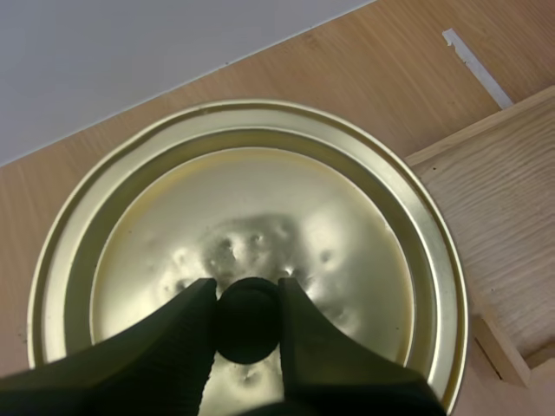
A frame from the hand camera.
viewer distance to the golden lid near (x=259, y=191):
0.148 m.
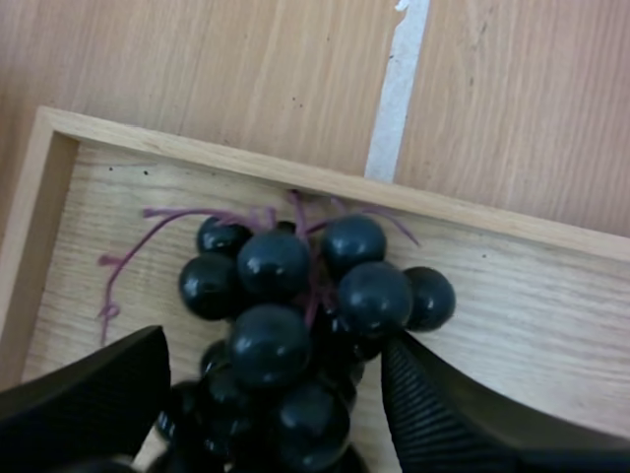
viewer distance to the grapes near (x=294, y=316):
0.094 m.
